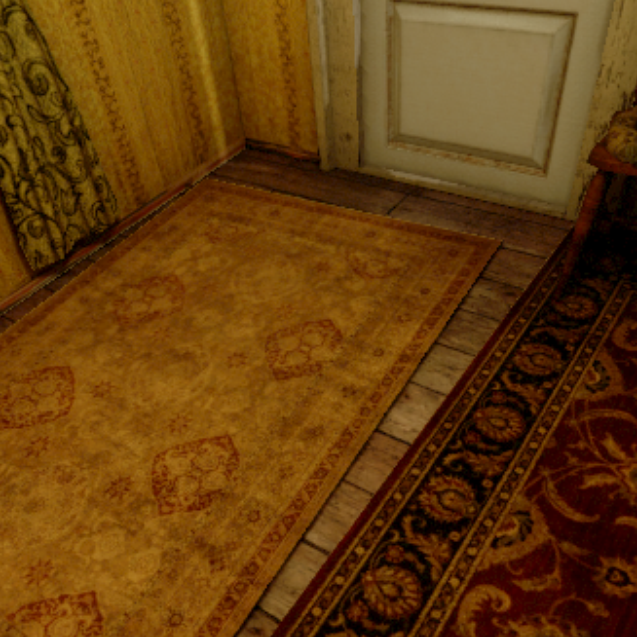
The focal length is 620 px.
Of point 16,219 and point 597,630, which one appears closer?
point 597,630

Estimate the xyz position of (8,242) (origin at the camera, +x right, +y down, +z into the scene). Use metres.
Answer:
(-1.32, -0.30, 2.75)

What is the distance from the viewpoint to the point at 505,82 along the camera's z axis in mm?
2885

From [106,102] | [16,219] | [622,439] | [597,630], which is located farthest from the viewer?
[106,102]

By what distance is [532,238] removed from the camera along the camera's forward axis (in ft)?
9.46

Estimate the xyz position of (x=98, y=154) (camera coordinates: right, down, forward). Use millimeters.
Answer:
(-1007, -713, 3031)

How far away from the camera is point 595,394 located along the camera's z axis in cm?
210

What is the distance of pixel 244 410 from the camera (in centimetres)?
217

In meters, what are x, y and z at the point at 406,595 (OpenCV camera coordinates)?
(0.24, 0.75, 1.57)

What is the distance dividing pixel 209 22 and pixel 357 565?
111 inches

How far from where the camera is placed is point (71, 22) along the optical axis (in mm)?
2782

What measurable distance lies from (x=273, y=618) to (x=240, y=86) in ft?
9.61

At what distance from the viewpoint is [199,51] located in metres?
3.40

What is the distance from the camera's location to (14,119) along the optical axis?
8.26ft

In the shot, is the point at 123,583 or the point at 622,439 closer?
the point at 123,583

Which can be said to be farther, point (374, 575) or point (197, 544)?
point (197, 544)

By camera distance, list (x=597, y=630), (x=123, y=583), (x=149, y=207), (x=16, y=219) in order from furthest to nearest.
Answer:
1. (x=149, y=207)
2. (x=16, y=219)
3. (x=123, y=583)
4. (x=597, y=630)

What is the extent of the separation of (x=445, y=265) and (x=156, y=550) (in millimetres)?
1685

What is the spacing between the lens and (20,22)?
2486mm

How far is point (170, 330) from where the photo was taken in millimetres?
2569

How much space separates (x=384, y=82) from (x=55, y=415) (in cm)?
215

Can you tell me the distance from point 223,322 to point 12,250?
3.26 feet

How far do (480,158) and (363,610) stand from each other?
228 centimetres
